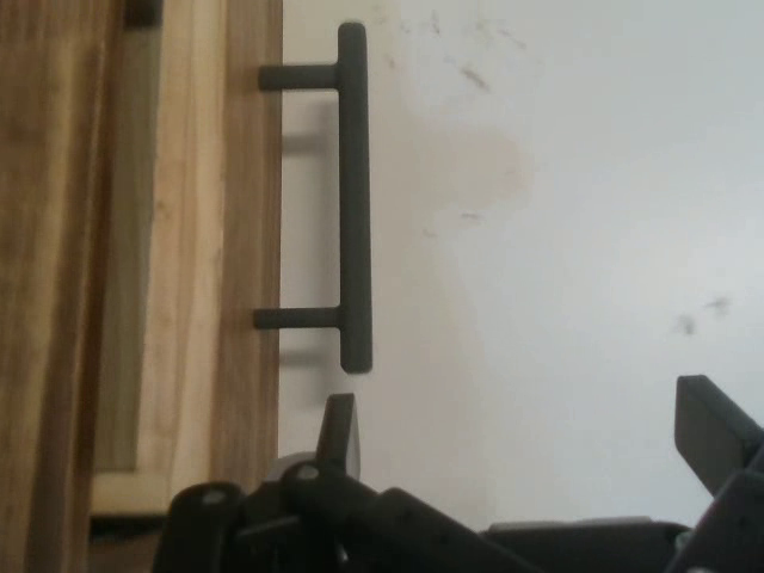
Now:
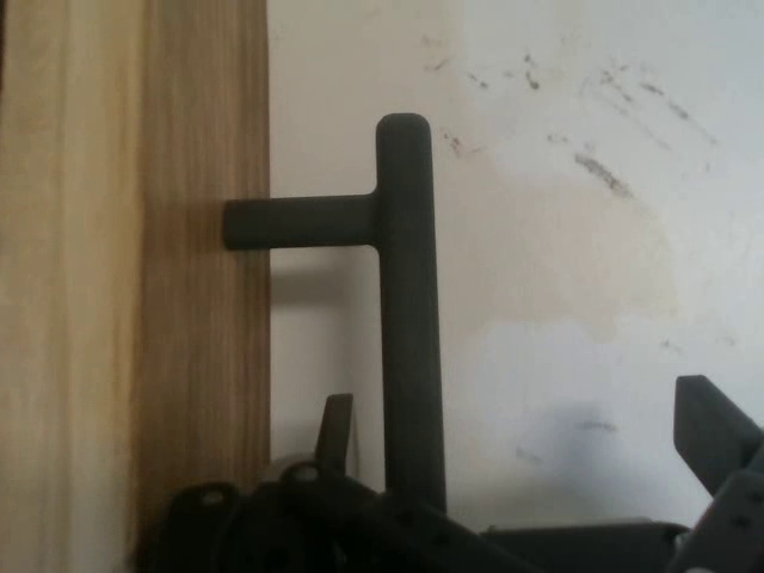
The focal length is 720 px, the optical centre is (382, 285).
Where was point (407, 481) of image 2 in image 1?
[349, 196]
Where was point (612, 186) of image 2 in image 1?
[480, 86]
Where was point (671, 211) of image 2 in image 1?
[513, 99]
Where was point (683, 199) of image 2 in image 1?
[520, 93]
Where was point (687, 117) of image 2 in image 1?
[523, 47]
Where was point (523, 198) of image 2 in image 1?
[429, 93]
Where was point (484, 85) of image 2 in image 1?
[407, 31]
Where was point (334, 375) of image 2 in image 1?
[318, 194]
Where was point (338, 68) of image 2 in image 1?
[323, 22]
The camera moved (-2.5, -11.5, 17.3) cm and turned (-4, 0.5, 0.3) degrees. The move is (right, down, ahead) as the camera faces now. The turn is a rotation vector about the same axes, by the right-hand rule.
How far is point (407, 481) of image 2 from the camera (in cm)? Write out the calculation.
Match in image 1: (349, 196)
Lens distortion: small
With the camera's turn undone = (349, 196) rotated by (4, -0.5, -0.3) degrees = (342, 145)
Disparity in y = 145 - 481 = -336 px
Pixels from centre = 145 - 285 = -140 px
Depth = (focal length · move down - pixels from centre · move ahead) / disparity = (720 · (-11.5) - (-140) · 17.3) / (-336) = (-8280 - (-2422)) / (-336) = -5858 / (-336) = 17.4 cm
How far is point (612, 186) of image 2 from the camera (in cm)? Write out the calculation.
Match in image 1: (480, 86)
Lens distortion: small
With the camera's turn undone = (480, 86) rotated by (4, -0.5, -0.3) degrees = (475, 30)
Disparity in y = 30 - 186 = -156 px
Pixels from centre = 30 - 285 = -255 px
Depth = (focal length · move down - pixels from centre · move ahead) / disparity = (720 · (-11.5) - (-255) · 17.3) / (-156) = (-8280 - (-4411.5)) / (-156) = -3868.5 / (-156) = 24.8 cm
